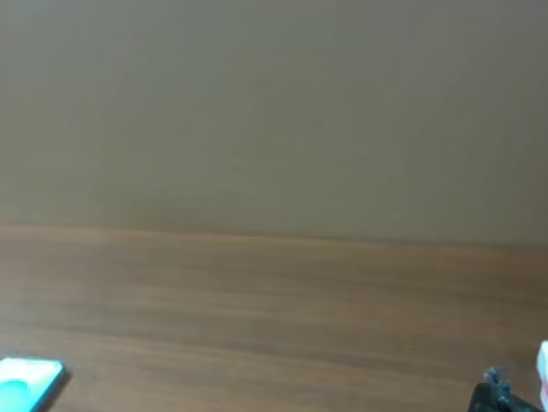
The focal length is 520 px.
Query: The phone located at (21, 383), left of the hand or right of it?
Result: Left.
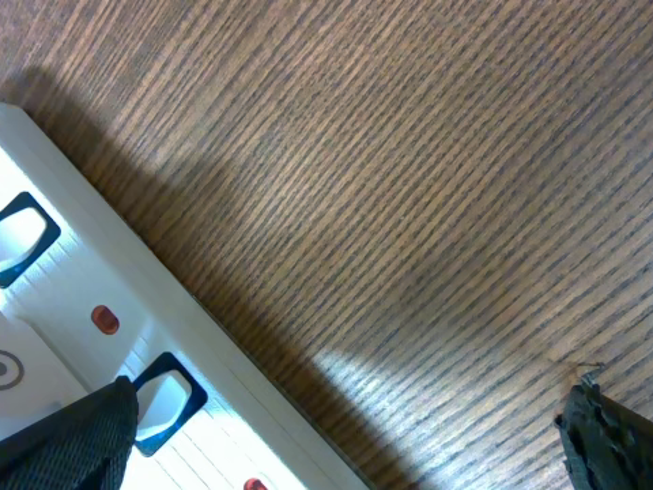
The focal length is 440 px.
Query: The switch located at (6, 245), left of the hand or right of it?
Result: Left.
